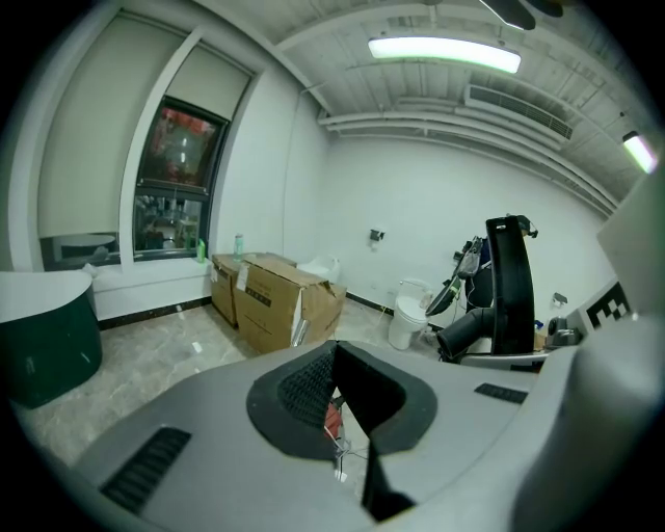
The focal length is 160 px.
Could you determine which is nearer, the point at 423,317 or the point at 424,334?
the point at 423,317

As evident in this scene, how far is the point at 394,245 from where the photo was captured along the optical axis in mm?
1975

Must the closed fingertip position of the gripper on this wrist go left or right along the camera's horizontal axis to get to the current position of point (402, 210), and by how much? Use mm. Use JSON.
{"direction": "right", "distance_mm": 854}

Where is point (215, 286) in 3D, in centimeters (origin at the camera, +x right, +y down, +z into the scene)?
(-105.9, 19.8, 118.5)

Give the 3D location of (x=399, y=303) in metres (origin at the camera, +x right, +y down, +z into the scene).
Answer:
(0.619, 0.388, 1.431)

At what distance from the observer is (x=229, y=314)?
3.705 feet

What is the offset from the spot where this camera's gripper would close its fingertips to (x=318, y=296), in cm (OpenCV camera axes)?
(-11.6, 15.5, 87.0)

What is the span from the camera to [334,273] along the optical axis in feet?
6.699

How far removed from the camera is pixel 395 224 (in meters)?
1.935

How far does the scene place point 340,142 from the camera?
2.099 meters

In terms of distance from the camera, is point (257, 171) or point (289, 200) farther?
point (289, 200)

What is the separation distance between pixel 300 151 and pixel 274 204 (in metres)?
0.803

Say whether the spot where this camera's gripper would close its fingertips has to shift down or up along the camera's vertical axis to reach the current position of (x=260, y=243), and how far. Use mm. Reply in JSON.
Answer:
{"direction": "up", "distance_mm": 288}

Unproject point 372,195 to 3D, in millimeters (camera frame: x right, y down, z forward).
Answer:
(504, -928, 2009)

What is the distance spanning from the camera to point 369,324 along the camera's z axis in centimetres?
175.0

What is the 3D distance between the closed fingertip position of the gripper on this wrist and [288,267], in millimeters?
1010

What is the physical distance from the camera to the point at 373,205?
6.629 feet

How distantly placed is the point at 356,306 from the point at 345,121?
2552 mm

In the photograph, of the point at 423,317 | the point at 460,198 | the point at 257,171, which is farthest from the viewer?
the point at 460,198

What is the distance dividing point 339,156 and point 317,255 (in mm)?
1587

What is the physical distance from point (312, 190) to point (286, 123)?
967mm

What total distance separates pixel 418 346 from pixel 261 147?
8.786 ft

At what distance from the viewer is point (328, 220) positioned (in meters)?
2.320

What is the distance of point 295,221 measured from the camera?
2.081 metres

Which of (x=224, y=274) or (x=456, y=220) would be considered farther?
(x=456, y=220)

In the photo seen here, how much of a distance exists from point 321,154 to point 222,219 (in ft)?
5.625

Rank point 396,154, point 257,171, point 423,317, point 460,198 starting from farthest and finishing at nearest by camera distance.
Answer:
point 396,154 → point 460,198 → point 257,171 → point 423,317
